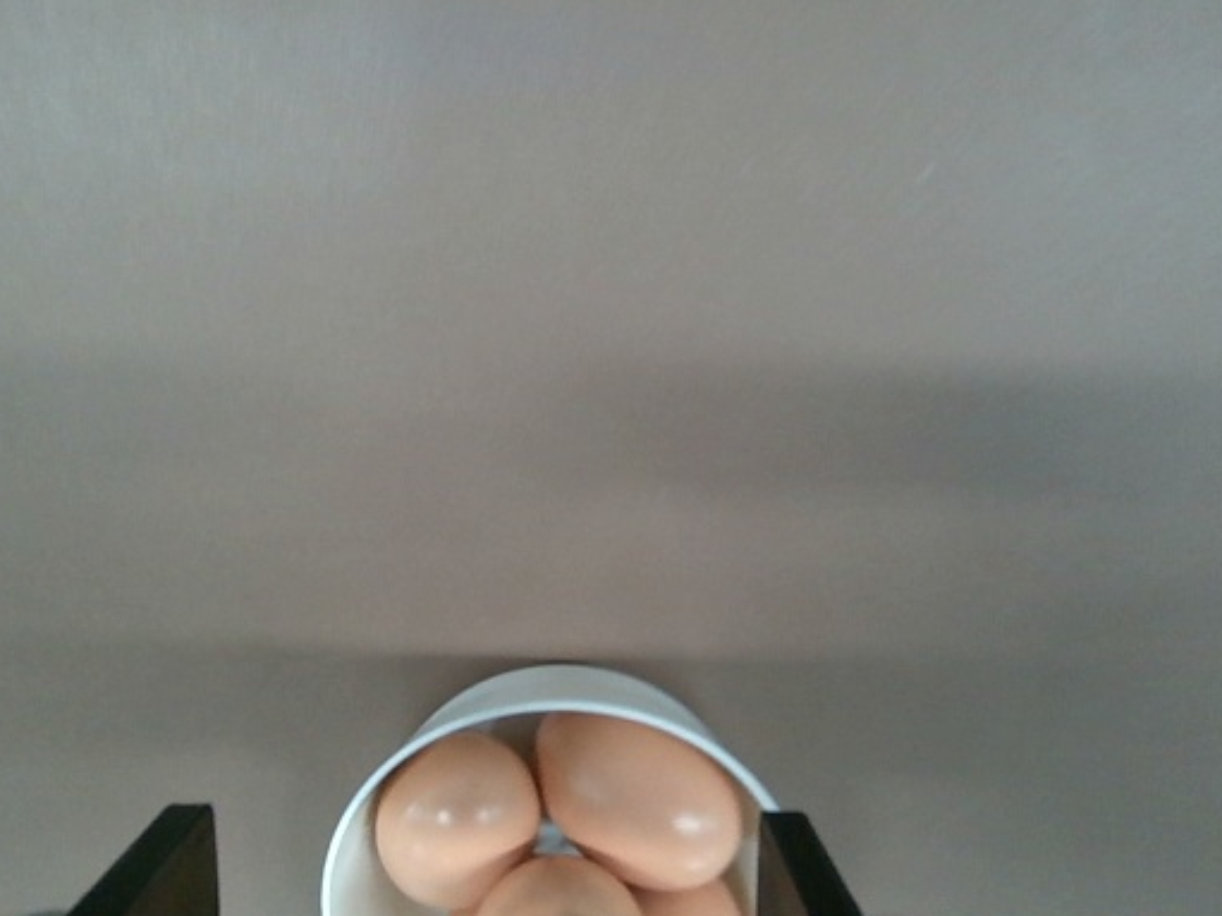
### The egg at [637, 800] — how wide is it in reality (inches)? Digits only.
1.3

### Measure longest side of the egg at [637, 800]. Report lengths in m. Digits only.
0.053

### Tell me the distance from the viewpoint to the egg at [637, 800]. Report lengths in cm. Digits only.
20.8

